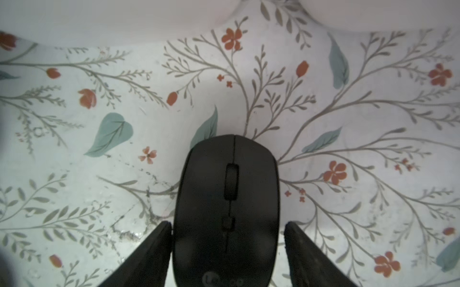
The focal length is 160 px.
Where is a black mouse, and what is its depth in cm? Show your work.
Pixel: (241, 230)
Opposite edges: (175, 209), (279, 213)
Size in the image = sqrt((279 - 175)^2 + (213 - 209)^2) = 104 px
True size: about 5.6 cm
Depth = focal length * true size / size in the image = 160 * 5.6 / 104 = 8.6 cm
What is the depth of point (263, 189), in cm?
9.0
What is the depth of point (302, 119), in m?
0.108
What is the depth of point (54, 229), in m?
0.108
